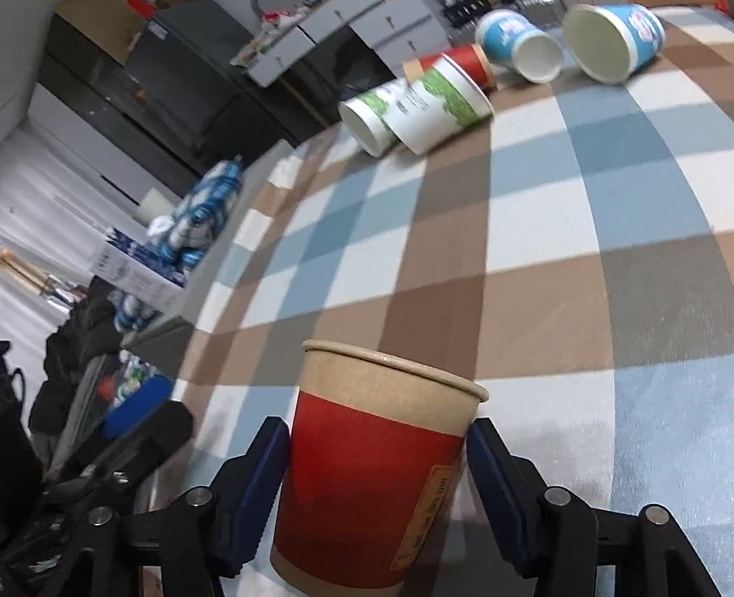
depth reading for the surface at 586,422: 11.1 centimeters
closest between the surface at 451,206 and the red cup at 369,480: the red cup at 369,480
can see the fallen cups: yep
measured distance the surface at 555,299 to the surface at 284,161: 49.8 centimeters
